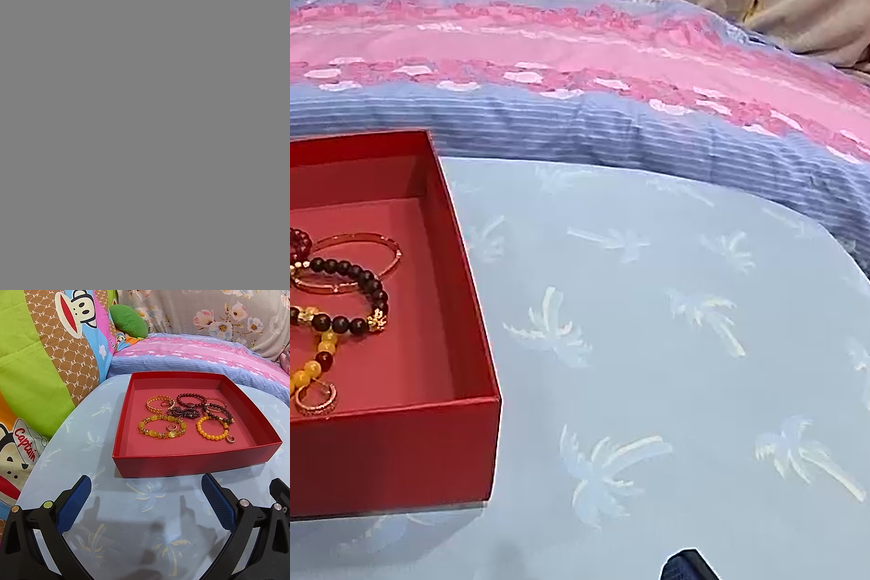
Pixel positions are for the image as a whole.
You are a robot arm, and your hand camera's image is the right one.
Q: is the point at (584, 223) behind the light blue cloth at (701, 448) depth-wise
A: Yes
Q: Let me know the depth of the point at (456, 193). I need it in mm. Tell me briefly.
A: Estimated at 375 mm.
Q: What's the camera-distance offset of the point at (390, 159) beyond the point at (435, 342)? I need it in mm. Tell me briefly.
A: By about 95 mm.
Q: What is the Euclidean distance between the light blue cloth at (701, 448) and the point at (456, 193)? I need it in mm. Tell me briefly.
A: About 237 mm apart.
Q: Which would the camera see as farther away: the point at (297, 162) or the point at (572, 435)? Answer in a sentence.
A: My answer is the point at (297, 162).
